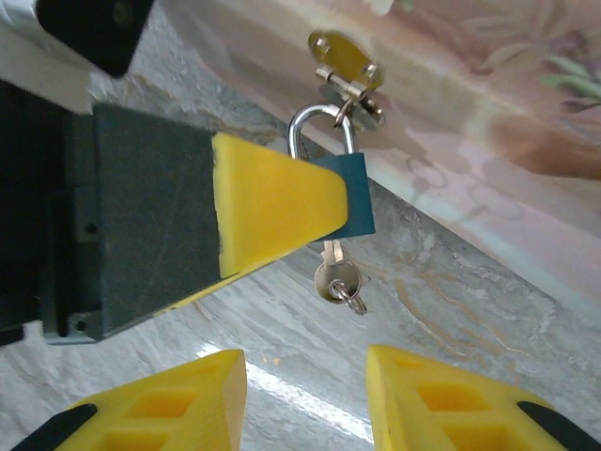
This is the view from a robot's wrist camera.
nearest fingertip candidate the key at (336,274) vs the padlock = key
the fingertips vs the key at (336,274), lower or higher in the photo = lower
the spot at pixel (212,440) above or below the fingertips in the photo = below
